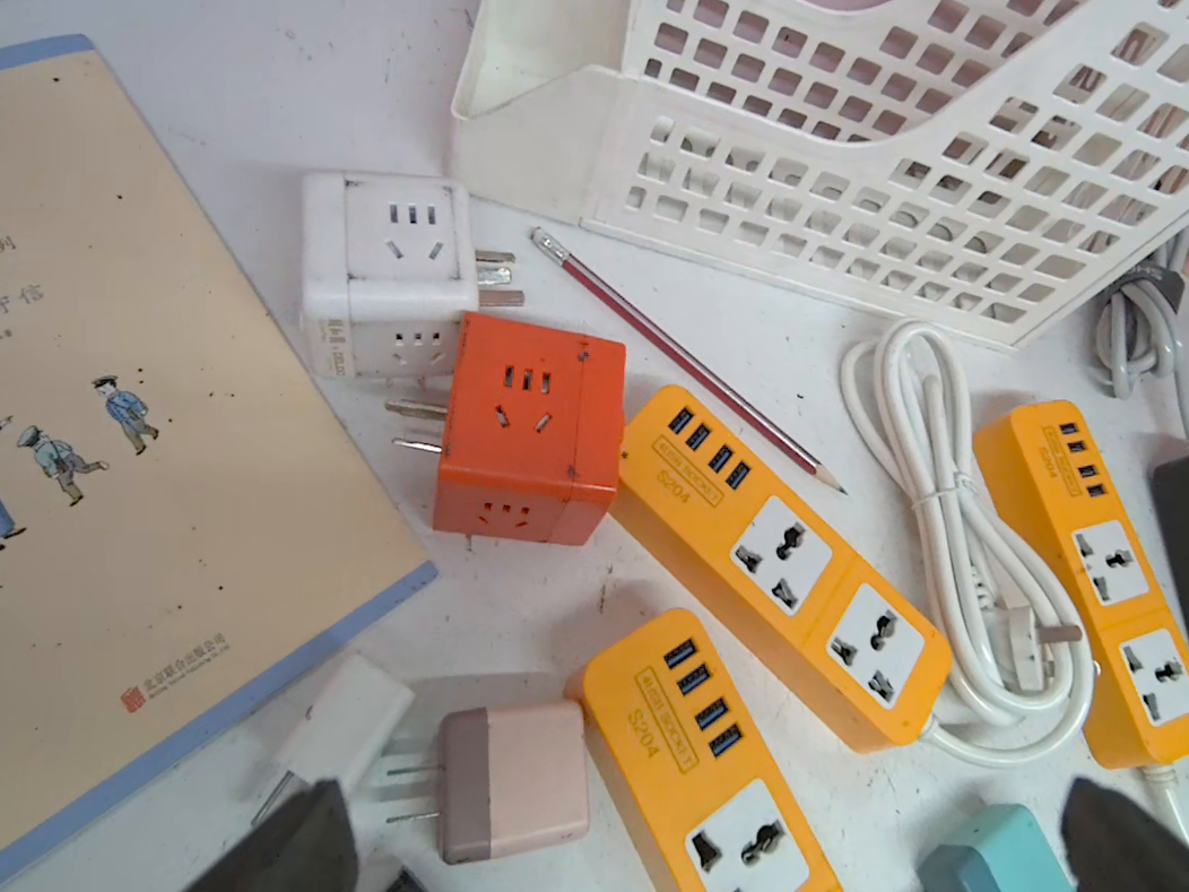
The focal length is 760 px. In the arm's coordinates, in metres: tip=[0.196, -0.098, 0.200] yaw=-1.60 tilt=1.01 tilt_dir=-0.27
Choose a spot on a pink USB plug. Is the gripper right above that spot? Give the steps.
Pink USB plug: at (510, 752)
Where the gripper would land: (509, 839)
Gap right in the picture ≈ -0.003 m
Gap up in the picture ≈ 0.023 m
Picture right, in the arm's axes = (cos(yaw), sin(yaw)) = (cos(-1.60), sin(-1.60)) = (-0.029, -1.000)
Picture up, in the arm's axes = (-sin(yaw), cos(yaw)) = (1.000, -0.029)
Move = gap right × picture right + gap up × picture up = -0.003 × (-0.029, -1.000) + 0.023 × (1.000, -0.029) = (0.023, 0.002) m
Goal = tip + move = (0.196, -0.098) + (0.023, 0.002) = (0.219, -0.096) m
Distance to move = √(0.023² + 0.002²) = 0.023 m
Lined up (within 0.02 m)? 0.023 ≥ 0.02, so no
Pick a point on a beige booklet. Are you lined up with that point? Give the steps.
Beige booklet: at (20, 493)
Where the gripper would land: (509, 839)
Gap right in the picture ≈ -0.165 m
Gap up in the picture ≈ 0.092 m
Picture right, in the arm's axes = (cos(yaw), sin(yaw)) = (cos(-1.60), sin(-1.60)) = (-0.029, -1.000)
Picture up, in the arm's axes = (-sin(yaw), cos(yaw)) = (1.000, -0.029)
Move = gap right × picture right + gap up × picture up = -0.165 × (-0.029, -1.000) + 0.092 × (1.000, -0.029) = (0.097, 0.162) m
Goal = tip + move = (0.196, -0.098) + (0.097, 0.162) = (0.293, 0.064) m
Distance to move = √(0.097² + 0.162²) = 0.189 m
Lined up (within 0.02 m)? 0.189 ≥ 0.02, so no
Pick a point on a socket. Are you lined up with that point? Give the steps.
Socket: at (706, 508)
Where the gripper would land: (509, 839)
Gap right in the picture ≈ 0.063 m
Gap up in the picture ≈ 0.108 m
Picture right, in the arm's axes = (cos(yaw), sin(yaw)) = (cos(-1.60), sin(-1.60)) = (-0.029, -1.000)
Picture up, in the arm's axes = (-sin(yaw), cos(yaw)) = (1.000, -0.029)
Move = gap right × picture right + gap up × picture up = 0.063 × (-0.029, -1.000) + 0.108 × (1.000, -0.029) = (0.106, -0.066) m
Goal = tip + move = (0.196, -0.098) + (0.106, -0.066) = (0.302, -0.164) m
Distance to move = √(0.106² + (-0.066)²) = 0.125 m
Lined up (within 0.02 m)? 0.125 ≥ 0.02, so no
